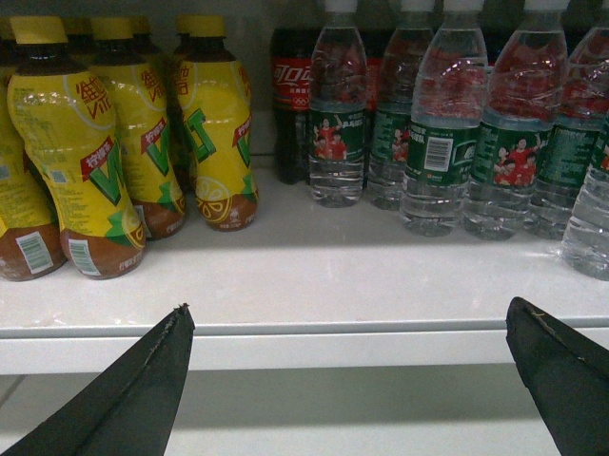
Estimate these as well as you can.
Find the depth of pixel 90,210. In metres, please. Approximately 0.302 m.
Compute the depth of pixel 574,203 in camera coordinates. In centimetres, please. Roughly 37.0 cm from the viewpoint.
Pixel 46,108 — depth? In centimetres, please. 25.4 cm or so.
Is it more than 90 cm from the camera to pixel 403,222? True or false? False
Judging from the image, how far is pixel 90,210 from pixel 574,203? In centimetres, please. I get 43.5 cm.
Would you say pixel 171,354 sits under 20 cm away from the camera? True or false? True
